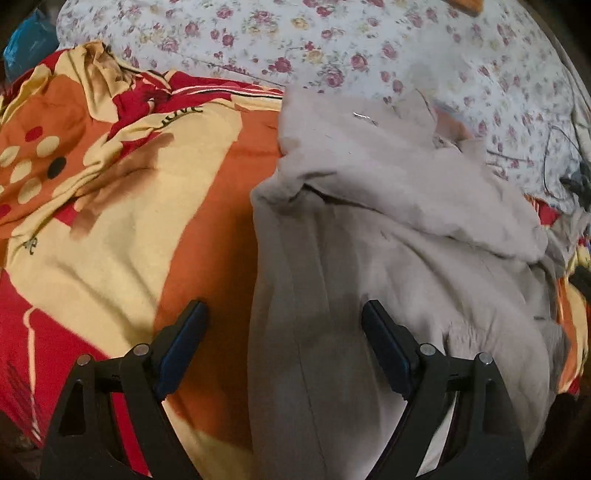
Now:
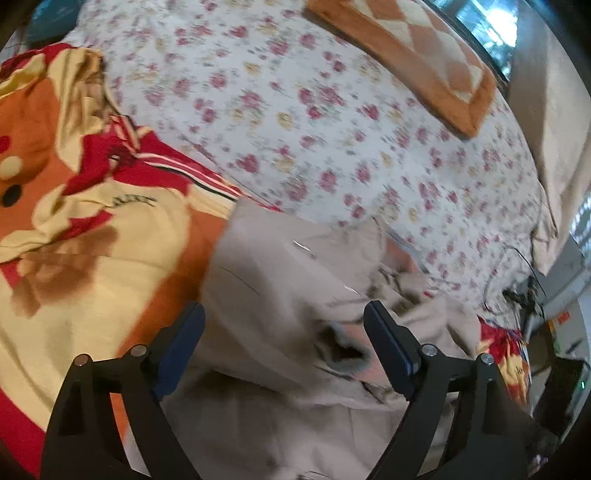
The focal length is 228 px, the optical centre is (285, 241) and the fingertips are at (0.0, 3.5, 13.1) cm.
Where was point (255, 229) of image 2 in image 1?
[313, 106]
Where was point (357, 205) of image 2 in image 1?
[395, 80]
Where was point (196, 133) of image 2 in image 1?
[222, 57]
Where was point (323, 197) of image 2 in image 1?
[360, 78]
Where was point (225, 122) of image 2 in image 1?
[246, 39]
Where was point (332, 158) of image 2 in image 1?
[356, 43]
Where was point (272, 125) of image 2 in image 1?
[289, 29]
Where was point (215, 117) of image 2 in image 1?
[234, 39]
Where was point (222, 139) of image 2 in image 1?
[247, 53]
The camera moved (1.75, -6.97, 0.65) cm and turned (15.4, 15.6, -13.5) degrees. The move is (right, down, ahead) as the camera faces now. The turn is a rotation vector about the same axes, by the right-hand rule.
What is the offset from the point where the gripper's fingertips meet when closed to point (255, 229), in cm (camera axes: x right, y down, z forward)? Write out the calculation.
Same point in image 1: (313, 106)
Lens distortion: too large to triangulate
Depth ≈ 22.6 cm
Right of the camera = (x − centre x) × depth / focal length = (255 − 285) × 22.6 / 228 = -3.0 cm
Down from the camera = (y − centre y) × depth / focal length = (229 − 241) × 22.6 / 228 = -1.2 cm
From the fingertips = (right, down, depth) − fingertips = (-3.0, -1.2, 22.6) − (0.0, 3.5, 13.1) = (-3.0, -4.7, 9.5) cm
Would closing now pinch that exact spot? no
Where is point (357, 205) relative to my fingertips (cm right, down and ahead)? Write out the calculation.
Same point in image 1: (395, 80)
Lens distortion: too large to triangulate
Depth ≈ 32.5 cm
Right of the camera ≈ 10.7 cm
Down from the camera ≈ -5.4 cm
From the fingertips = (right, down, depth) − fingertips = (10.7, -5.4, 32.5) − (0.0, 3.5, 13.1) = (10.7, -8.9, 19.4) cm
Would closing now pinch that exact spot? no
